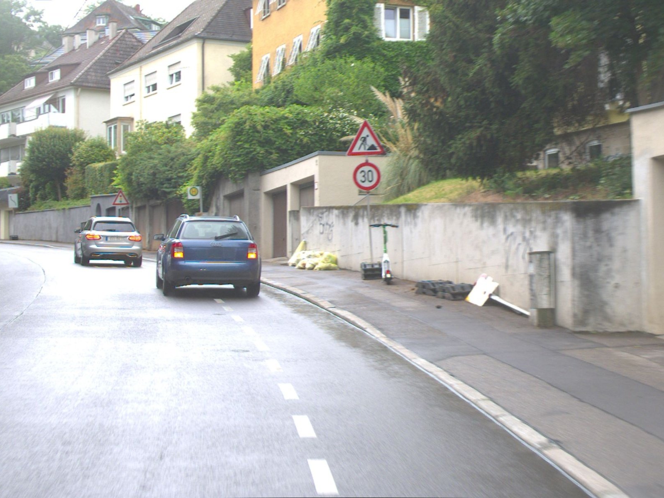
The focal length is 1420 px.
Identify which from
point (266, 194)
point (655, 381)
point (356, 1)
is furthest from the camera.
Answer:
point (356, 1)

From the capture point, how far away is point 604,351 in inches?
600

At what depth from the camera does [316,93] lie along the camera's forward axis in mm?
48297

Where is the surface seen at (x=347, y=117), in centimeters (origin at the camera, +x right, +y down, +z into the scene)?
(51, -437, 4746)

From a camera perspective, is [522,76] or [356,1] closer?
[522,76]

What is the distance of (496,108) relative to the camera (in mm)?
24176

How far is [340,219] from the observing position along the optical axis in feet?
118

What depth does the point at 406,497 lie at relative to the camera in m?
7.88

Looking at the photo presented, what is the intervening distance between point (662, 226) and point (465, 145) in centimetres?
708

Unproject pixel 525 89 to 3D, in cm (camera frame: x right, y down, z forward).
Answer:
(329, -270, 2415)

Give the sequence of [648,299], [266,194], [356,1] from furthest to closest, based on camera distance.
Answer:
[356,1] → [266,194] → [648,299]

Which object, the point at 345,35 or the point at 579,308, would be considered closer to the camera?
the point at 579,308

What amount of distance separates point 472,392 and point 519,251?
27.3ft

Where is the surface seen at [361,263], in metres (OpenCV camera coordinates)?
(0.69, 0.33, 33.34)

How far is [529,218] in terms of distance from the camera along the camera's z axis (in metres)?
19.9

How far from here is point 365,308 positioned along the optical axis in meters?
21.3

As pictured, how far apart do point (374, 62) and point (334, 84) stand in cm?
170

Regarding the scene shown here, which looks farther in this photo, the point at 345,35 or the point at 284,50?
the point at 284,50

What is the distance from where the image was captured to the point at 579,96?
2206 centimetres

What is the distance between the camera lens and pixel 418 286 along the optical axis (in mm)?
25733

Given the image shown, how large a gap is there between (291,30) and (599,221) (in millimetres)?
47078

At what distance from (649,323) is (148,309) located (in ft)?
25.8

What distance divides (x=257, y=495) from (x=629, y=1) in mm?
17453
